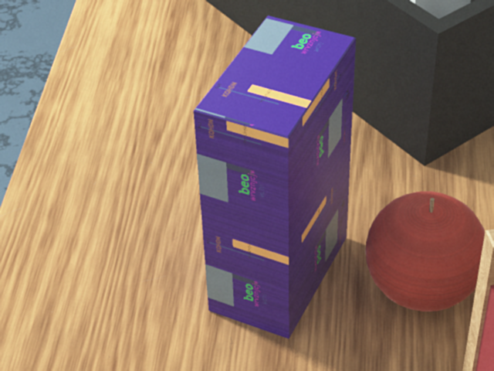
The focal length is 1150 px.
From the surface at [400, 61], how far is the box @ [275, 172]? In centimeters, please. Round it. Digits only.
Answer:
22
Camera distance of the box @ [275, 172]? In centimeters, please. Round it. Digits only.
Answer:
64
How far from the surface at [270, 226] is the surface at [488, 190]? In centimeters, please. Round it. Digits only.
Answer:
23
